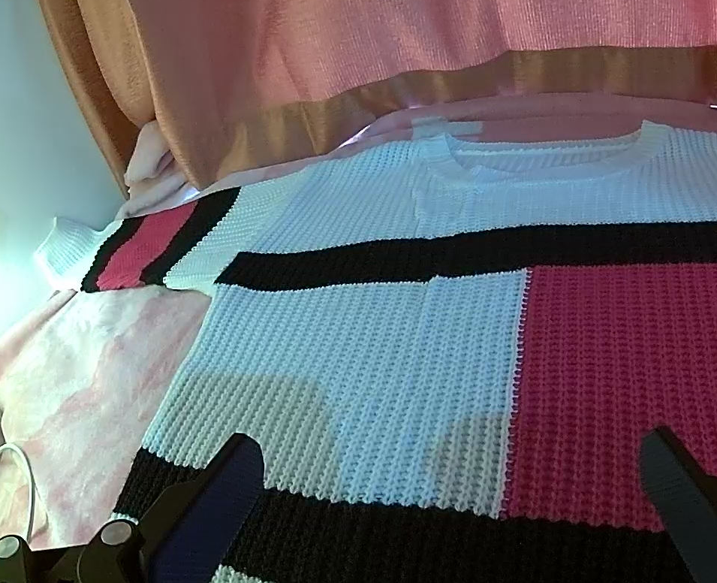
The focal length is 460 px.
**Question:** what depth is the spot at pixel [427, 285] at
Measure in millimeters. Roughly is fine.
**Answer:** 294 millimeters

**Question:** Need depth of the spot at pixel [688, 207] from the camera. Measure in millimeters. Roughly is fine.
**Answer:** 262 millimeters

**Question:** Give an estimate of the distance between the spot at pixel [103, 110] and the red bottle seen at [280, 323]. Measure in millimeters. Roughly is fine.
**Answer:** This photo doesn't show any red bottle.

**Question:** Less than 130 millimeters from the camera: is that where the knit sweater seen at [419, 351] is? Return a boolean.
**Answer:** false

